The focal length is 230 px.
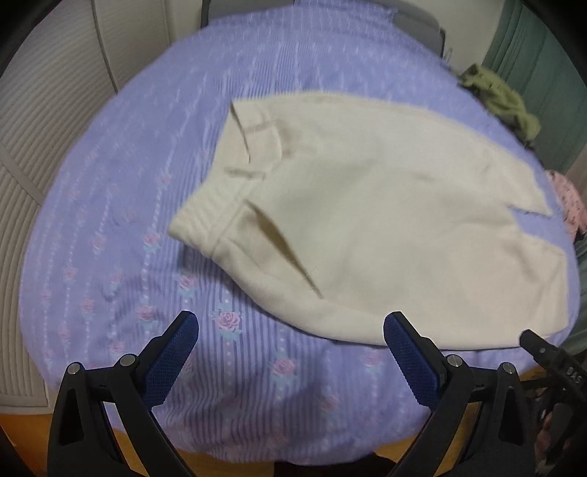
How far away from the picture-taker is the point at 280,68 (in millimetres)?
401

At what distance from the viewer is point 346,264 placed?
222mm

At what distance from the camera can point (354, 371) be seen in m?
0.196

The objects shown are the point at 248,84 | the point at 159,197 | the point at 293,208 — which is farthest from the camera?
the point at 248,84

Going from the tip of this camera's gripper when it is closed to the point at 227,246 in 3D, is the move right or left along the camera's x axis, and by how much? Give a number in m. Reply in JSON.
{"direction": "left", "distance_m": 0.049}

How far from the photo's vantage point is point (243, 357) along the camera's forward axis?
0.195m

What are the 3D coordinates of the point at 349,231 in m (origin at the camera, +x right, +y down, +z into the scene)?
(0.062, -0.017, 0.232)

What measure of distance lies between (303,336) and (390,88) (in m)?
0.558

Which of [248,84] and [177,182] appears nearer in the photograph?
[177,182]

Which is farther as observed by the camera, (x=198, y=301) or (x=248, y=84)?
(x=248, y=84)

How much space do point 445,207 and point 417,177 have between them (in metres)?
0.058

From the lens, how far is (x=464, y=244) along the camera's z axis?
0.798 ft

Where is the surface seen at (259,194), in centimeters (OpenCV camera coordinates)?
(-2.6, -4.8, 19.6)

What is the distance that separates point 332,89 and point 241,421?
545 mm

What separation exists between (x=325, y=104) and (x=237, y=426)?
462 mm

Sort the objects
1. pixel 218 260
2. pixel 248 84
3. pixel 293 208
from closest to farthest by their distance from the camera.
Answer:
pixel 218 260 < pixel 293 208 < pixel 248 84

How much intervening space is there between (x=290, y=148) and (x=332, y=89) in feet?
0.749

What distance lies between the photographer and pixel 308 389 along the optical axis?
18.7 cm

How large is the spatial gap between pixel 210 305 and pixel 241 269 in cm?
6.5

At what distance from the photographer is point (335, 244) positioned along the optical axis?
0.224m

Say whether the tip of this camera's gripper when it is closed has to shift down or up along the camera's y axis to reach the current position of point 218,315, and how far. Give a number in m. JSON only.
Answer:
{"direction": "down", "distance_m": 0.031}

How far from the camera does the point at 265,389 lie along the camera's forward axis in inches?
7.30

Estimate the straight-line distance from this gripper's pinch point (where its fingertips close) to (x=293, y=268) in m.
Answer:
0.079

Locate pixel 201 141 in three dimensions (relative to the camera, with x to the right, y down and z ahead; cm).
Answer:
(-13.1, -16.0, 29.3)

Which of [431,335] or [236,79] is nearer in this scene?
[431,335]

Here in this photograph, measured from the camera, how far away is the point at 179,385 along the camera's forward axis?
181 millimetres

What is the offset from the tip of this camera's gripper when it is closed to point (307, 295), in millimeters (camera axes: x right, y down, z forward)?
(17, 9, 75)
